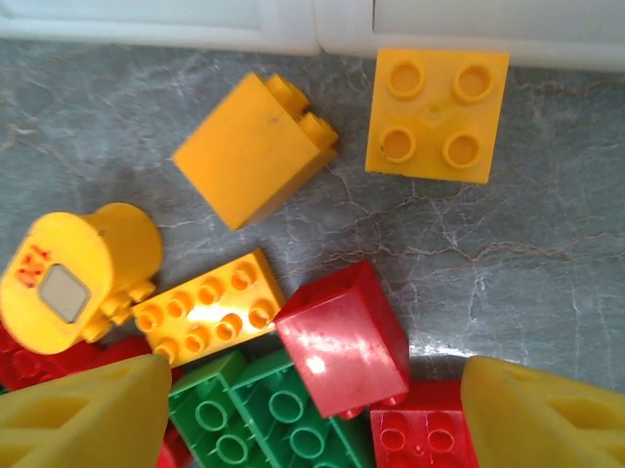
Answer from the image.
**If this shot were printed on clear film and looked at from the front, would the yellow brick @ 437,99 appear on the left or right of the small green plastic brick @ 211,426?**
Right.

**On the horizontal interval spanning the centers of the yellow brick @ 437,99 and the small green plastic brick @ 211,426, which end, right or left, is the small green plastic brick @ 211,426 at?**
Left.

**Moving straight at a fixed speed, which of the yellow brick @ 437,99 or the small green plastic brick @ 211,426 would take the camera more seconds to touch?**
The small green plastic brick.

